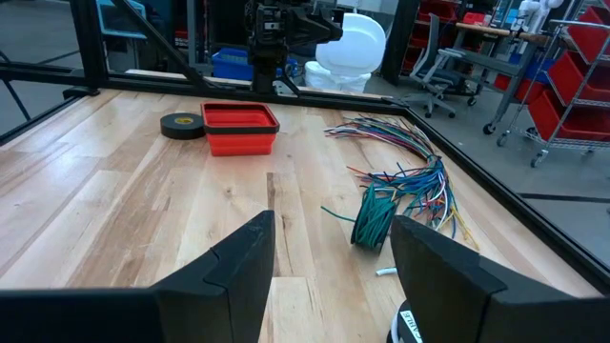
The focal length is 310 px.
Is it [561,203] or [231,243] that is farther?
[561,203]

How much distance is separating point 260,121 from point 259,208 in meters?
0.223

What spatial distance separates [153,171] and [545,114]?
3308mm

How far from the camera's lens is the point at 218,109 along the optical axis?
546 millimetres

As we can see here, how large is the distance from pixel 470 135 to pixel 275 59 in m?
3.061

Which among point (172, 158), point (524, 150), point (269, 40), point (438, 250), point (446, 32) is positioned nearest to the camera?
point (438, 250)

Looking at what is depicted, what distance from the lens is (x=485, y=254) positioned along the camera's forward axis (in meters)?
0.365

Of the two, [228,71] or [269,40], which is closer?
[269,40]

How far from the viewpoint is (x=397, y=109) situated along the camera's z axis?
31.55 inches

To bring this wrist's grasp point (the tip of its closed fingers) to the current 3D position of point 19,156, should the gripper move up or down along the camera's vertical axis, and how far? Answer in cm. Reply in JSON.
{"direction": "up", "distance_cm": 4.0}

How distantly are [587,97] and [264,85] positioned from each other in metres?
2.930

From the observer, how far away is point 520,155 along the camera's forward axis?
285.9 centimetres

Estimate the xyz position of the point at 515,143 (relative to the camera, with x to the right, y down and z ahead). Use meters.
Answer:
(2.148, -0.306, 3.154)

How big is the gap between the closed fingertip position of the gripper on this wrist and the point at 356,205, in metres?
0.314

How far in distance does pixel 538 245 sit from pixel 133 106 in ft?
2.340

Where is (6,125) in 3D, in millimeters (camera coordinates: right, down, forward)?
(-481, -76, 491)

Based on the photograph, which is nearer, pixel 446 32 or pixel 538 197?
pixel 538 197

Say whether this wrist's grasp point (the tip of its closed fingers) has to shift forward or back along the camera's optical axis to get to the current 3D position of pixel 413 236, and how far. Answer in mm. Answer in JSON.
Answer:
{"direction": "back", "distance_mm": 23}

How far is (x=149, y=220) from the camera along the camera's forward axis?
1.103ft

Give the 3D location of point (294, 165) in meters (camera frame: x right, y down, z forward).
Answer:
(-0.018, -0.012, 0.493)

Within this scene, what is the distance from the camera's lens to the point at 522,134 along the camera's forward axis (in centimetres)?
308.5

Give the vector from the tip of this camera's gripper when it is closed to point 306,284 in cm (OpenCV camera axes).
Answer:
(-1.1, 8.7, 18.2)

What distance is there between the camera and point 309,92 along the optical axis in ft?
2.611

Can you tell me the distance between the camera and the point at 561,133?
8.548 feet

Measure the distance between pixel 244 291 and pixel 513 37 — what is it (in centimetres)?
381.2

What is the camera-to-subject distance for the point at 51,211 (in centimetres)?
32.6

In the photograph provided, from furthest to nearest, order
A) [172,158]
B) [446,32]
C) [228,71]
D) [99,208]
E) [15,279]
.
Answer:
[446,32], [228,71], [172,158], [99,208], [15,279]
